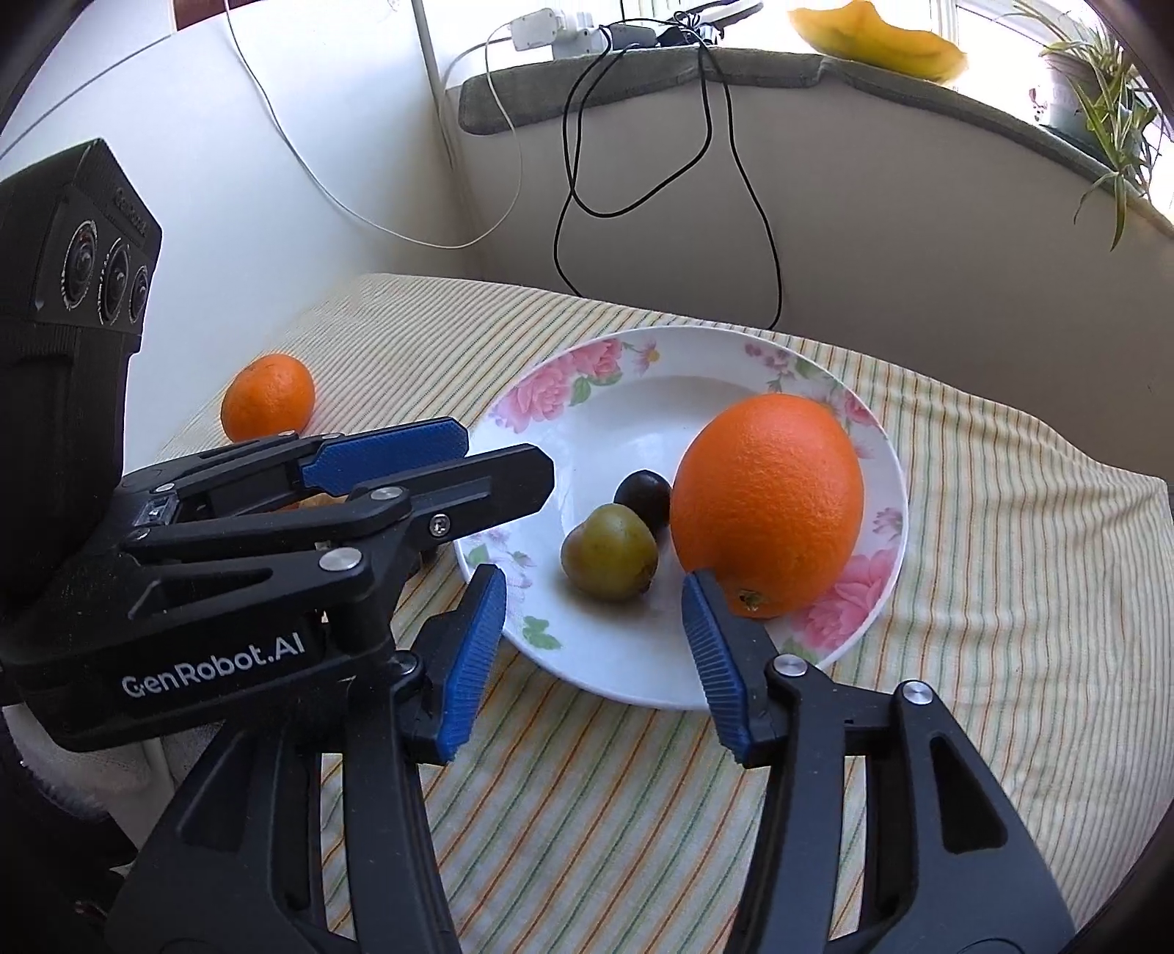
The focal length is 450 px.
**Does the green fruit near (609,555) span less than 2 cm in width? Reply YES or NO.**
NO

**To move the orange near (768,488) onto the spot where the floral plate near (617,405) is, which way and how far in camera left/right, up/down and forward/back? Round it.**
3 cm to the left, 3 cm up and 10 cm forward

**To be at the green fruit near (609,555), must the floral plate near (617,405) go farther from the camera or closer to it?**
closer

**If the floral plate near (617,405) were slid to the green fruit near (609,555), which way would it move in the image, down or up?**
down

